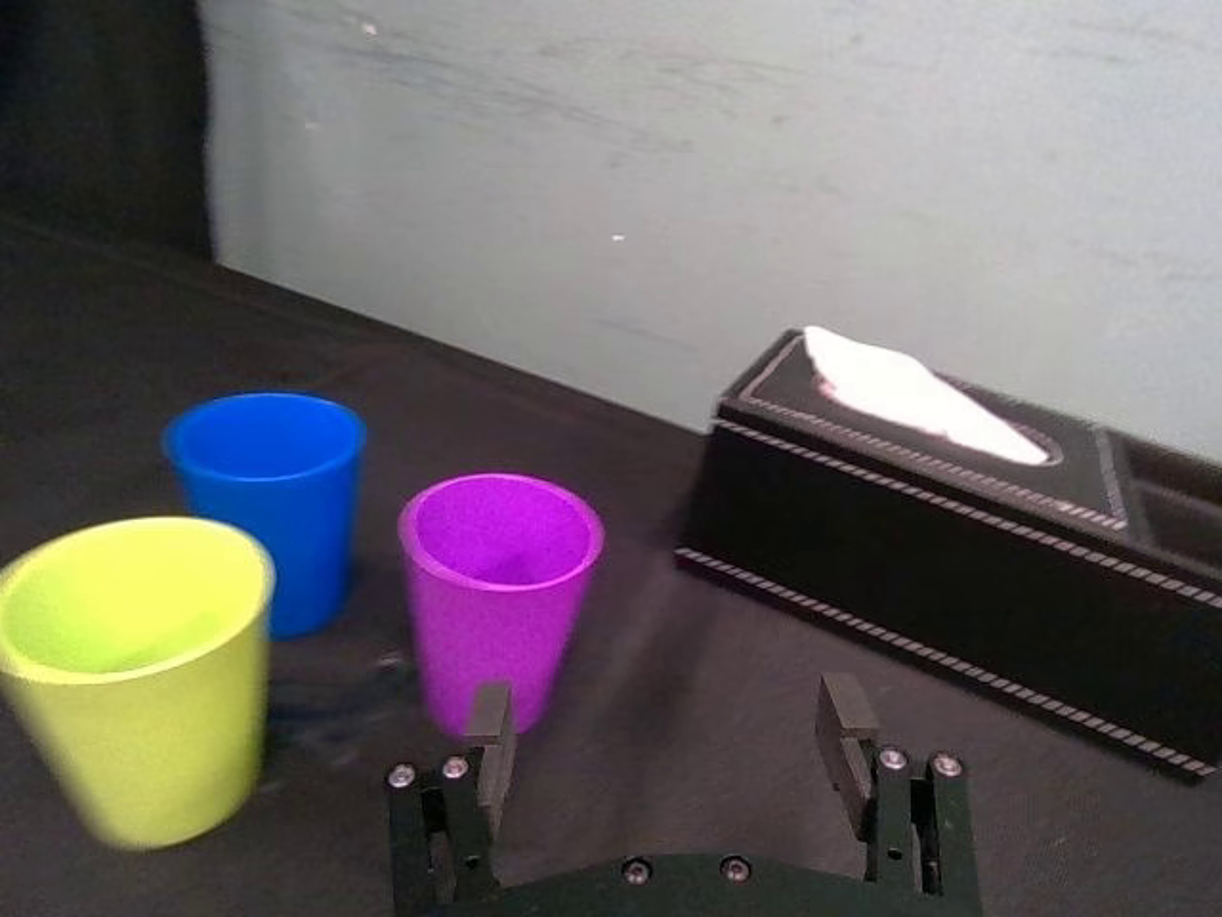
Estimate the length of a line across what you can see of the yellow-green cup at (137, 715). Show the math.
Real size ≈ 9.5 cm
Edges: (137, 520), (137, 847)
Apparent size = 847 - 520 = 327 px
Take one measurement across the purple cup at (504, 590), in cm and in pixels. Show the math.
Real size ≈ 7.4 cm
Edges: (497, 475), (510, 683)
Apparent size = √((510 - 497)² + (683 - 475)²) = 208 px
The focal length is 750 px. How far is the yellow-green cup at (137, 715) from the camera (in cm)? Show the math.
Depth = focal length · real size / apparent size = 750 · 9.5 / 327 = 21.8 cm
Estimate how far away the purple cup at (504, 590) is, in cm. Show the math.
Depth = focal length · real size / apparent size = 750 · 7.4 / 208 = 26.7 cm
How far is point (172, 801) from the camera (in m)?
0.209
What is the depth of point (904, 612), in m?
0.334
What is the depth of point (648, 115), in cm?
69.3
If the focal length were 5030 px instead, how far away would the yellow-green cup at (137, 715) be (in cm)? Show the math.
Depth = focal length · real size / apparent size = 5030 · 9.5 / 327 = 146.1 cm
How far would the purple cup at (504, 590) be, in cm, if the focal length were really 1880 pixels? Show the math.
Depth = focal length · real size / apparent size = 1880 · 7.4 / 208 = 66.9 cm
